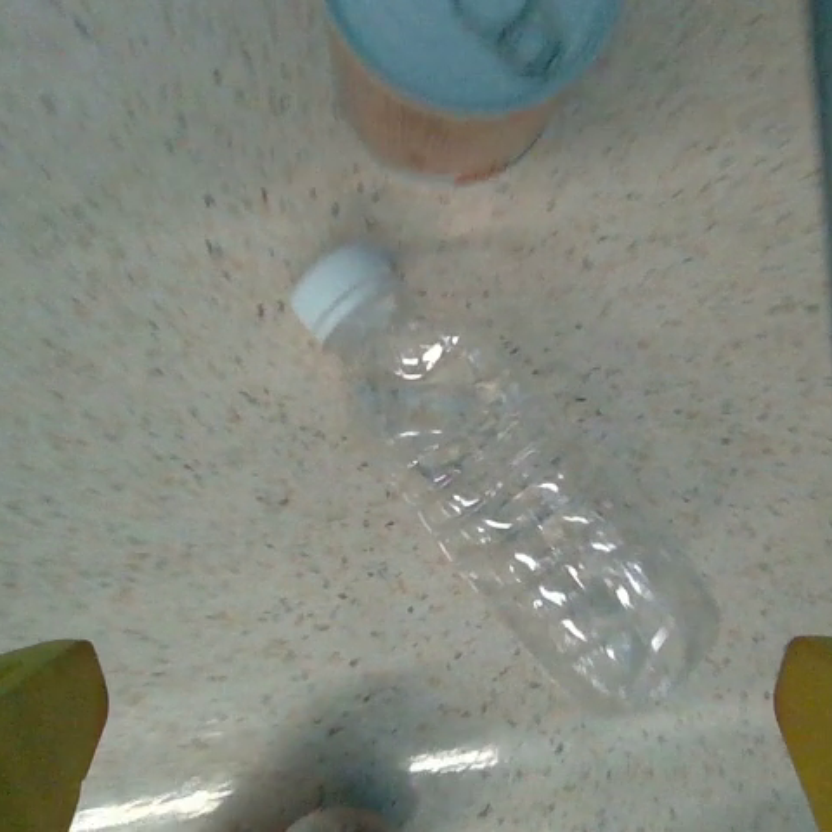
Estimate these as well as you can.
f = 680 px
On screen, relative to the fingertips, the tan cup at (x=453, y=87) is higher.
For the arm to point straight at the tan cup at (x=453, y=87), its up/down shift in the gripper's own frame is 7 centimeters up.
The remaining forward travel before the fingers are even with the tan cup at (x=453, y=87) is 12 centimeters.
